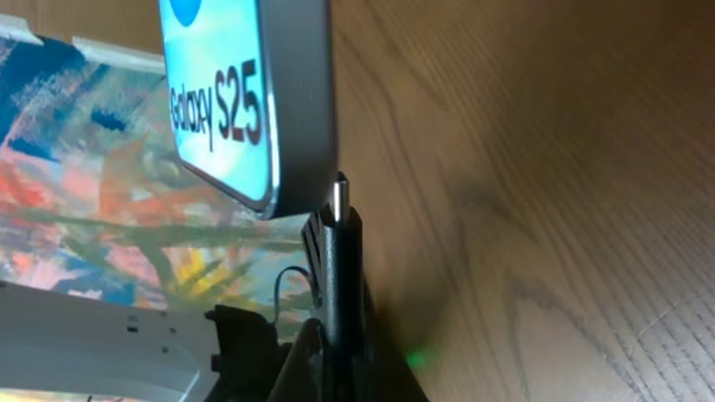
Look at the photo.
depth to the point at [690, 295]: 22.9 centimetres
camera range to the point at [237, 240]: 115.1 centimetres
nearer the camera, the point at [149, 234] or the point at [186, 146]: The point at [186, 146]
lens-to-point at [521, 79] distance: 33.0 centimetres
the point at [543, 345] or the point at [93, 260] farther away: The point at [93, 260]
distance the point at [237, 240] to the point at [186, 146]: 110.0 centimetres
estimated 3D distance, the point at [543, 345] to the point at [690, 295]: 9.0 centimetres
